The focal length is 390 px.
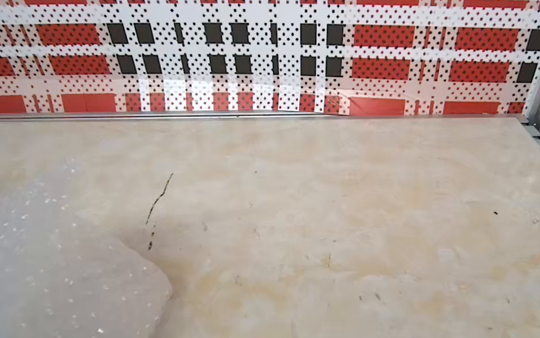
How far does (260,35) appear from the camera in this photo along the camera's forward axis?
462 mm

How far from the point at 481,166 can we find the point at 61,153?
0.436 m

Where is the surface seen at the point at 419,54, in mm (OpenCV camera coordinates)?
(173, -121, 448)

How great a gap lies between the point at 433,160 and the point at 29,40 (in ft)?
1.534

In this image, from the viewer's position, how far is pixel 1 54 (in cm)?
49.9

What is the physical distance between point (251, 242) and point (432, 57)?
0.999ft

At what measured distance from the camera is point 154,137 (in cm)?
46.2

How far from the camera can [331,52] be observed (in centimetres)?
46.3

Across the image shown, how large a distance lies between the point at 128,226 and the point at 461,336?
256 millimetres

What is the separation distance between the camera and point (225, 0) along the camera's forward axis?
1.474ft

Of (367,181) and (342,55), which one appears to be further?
(342,55)

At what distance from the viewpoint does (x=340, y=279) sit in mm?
258

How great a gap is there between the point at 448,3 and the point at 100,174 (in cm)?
39.3

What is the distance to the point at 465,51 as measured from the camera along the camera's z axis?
1.440 feet

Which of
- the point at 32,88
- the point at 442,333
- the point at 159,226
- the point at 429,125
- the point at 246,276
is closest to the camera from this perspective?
the point at 442,333

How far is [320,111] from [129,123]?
0.234 meters

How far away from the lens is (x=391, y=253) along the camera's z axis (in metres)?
0.277

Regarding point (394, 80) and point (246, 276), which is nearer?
point (246, 276)

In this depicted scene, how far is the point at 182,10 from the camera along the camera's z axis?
1.498 ft

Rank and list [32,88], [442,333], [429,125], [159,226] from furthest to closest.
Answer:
1. [32,88]
2. [429,125]
3. [159,226]
4. [442,333]

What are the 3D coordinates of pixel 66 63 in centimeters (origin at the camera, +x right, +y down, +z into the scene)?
(-23.5, -11.2, 49.9)

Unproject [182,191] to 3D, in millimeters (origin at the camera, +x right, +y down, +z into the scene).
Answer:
(-76, 20, 360)

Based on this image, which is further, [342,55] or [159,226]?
[342,55]
